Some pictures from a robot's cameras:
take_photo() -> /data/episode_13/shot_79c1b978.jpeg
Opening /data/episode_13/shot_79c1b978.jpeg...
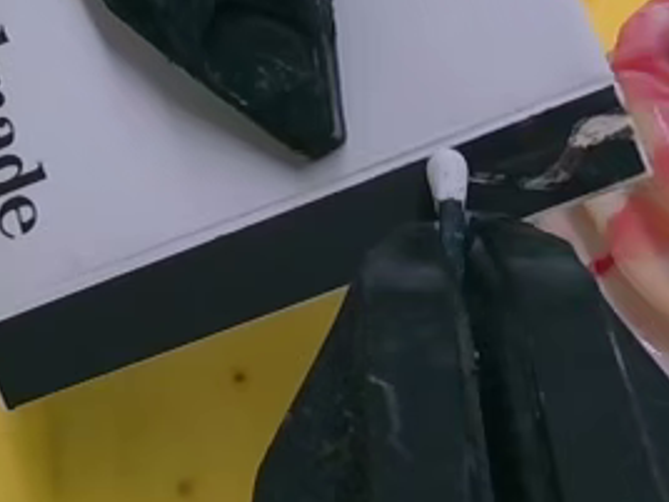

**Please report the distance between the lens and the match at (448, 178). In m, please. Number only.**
0.108

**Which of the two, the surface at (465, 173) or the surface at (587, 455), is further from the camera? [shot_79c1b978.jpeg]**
surface at (465, 173)

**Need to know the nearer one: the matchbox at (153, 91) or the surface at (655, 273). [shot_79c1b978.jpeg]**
matchbox at (153, 91)

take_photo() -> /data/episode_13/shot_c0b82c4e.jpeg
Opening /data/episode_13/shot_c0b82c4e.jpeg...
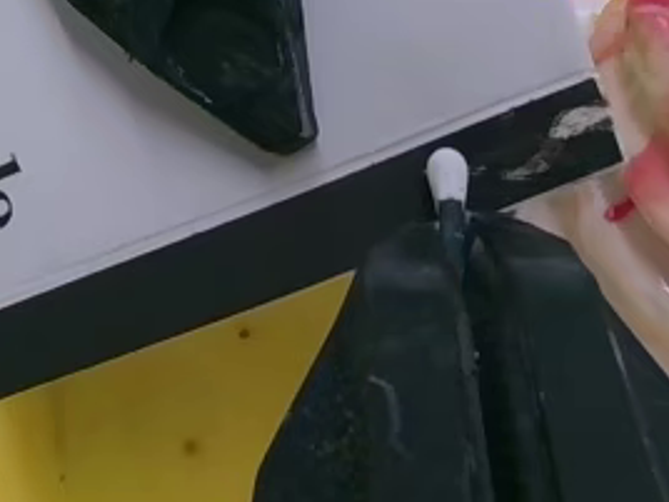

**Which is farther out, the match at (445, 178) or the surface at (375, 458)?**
match at (445, 178)

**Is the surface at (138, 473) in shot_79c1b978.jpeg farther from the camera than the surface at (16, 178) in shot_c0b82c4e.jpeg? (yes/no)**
Yes

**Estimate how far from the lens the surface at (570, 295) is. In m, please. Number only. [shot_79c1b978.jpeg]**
0.080

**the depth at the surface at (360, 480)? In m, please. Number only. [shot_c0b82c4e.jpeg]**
0.066

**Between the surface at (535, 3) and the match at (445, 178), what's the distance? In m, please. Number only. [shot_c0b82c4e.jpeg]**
0.021

